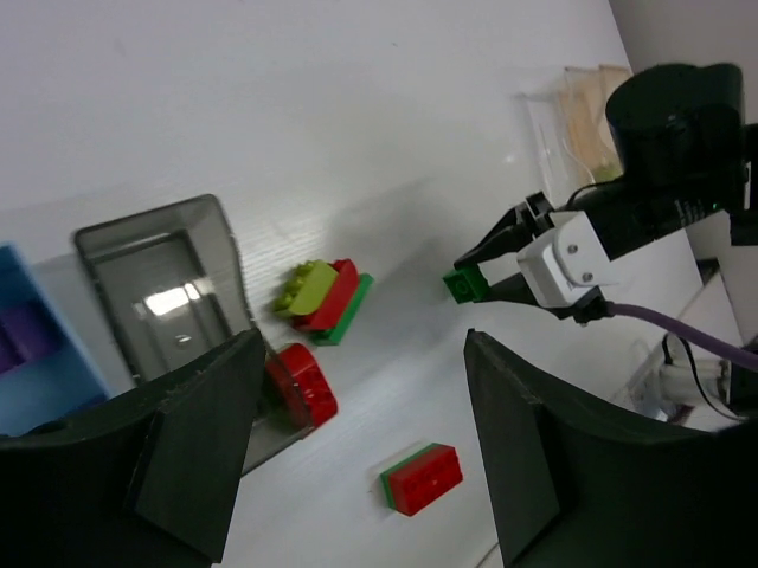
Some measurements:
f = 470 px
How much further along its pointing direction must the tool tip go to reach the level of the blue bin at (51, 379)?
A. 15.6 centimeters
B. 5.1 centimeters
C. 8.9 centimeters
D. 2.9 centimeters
B. 5.1 centimeters
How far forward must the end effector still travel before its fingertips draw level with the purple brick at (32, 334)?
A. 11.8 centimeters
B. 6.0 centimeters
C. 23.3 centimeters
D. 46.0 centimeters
B. 6.0 centimeters
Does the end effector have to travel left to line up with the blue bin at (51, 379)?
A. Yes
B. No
A. Yes
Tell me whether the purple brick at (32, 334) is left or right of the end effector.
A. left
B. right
A. left
